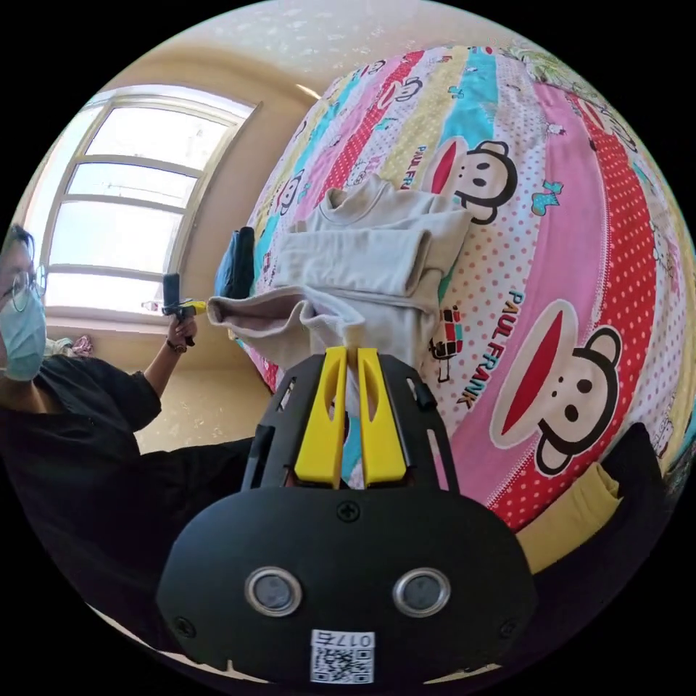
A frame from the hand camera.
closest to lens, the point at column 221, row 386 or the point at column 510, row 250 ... The point at column 510, row 250
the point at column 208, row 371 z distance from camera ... 120.4 cm
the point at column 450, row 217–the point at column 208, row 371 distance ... 149.4 cm
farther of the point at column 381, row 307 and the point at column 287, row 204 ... The point at column 287, row 204
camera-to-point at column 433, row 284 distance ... 20.1 cm
